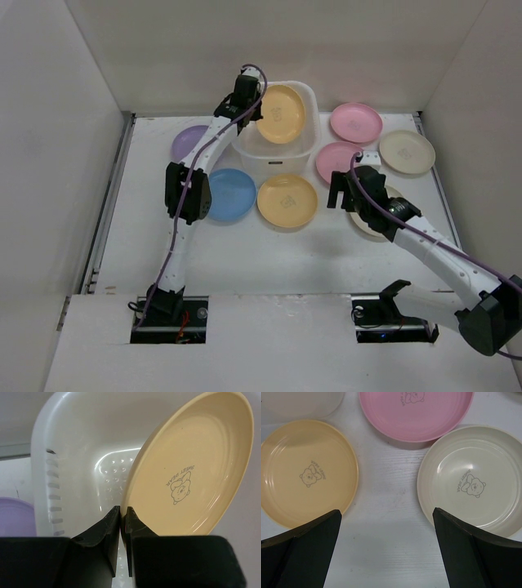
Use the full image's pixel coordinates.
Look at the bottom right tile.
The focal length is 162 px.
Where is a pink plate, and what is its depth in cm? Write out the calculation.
Pixel: (416, 412)
Edges: (366, 417), (463, 417)
Size in the image = 463 - 366 = 97 px
Actual size ≈ 16.7 cm
Depth = focal length · actual size / size in the image = 162 · 16.7 / 97 = 27.9 cm
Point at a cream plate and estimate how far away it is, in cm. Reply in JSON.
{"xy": [469, 482], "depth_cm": 28.7}
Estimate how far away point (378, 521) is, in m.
0.298
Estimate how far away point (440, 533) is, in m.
0.129
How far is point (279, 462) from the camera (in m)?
0.304
